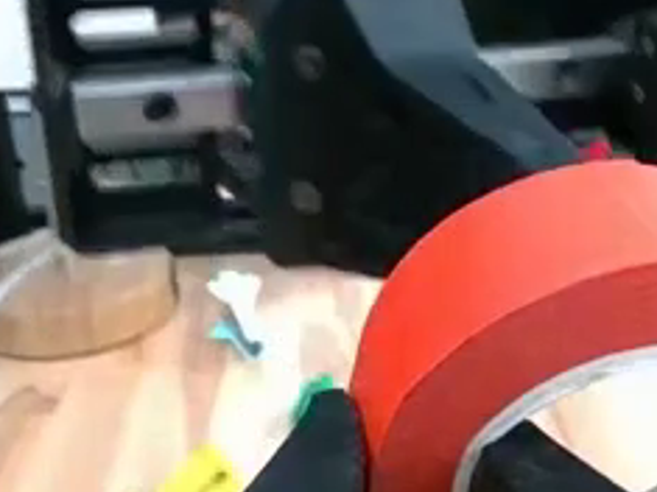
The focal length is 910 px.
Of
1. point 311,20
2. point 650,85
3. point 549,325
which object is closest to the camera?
point 549,325

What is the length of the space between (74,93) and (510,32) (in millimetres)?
84

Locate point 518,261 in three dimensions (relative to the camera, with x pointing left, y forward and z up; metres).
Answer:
(-0.019, 0.092, -0.002)

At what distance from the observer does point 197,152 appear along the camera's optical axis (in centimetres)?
17.6

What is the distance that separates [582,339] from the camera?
0.287ft

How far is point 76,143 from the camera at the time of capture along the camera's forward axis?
166 millimetres

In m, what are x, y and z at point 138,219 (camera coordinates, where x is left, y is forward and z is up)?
(0.037, 0.180, 0.005)

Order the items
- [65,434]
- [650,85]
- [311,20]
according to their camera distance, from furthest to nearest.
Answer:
[65,434]
[650,85]
[311,20]

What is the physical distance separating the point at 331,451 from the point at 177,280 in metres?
0.594

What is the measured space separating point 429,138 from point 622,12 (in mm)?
68

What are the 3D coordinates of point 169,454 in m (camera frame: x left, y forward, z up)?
(0.083, 0.474, -0.109)

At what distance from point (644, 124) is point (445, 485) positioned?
0.389 feet

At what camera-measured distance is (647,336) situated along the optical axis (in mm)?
87

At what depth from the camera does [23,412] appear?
519 millimetres

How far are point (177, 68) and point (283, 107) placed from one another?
2.8 cm

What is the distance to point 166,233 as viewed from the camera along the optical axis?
184 mm

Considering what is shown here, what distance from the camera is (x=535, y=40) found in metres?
0.183

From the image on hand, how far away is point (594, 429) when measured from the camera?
476mm

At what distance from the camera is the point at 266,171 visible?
0.512 feet

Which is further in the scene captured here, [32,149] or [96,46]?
[32,149]

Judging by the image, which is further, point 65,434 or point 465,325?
point 65,434
